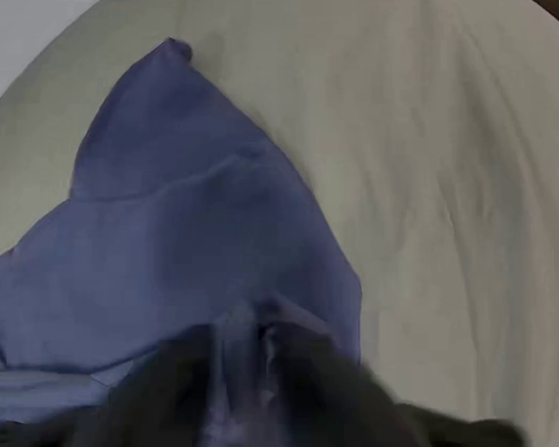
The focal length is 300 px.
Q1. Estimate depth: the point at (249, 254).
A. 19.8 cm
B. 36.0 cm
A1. A.

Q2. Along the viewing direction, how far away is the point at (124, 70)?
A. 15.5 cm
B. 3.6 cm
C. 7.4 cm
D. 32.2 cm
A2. D.

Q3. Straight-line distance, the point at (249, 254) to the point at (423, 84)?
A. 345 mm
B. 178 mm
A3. B.

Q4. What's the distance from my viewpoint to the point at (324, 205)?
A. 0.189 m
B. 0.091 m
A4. A.

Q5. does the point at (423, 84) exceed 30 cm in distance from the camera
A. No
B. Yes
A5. A.

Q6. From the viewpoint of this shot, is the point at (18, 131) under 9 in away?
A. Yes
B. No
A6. B.

